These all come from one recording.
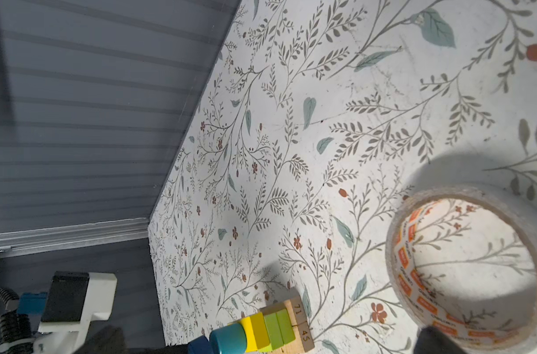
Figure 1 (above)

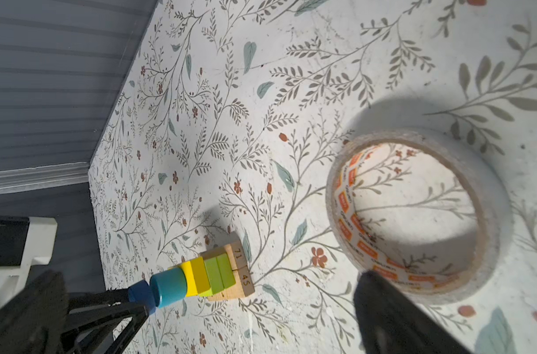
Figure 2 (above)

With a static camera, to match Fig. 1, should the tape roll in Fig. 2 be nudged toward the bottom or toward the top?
Toward the bottom.

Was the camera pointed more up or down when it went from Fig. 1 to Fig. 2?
Down.

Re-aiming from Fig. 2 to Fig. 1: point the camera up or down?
Up.

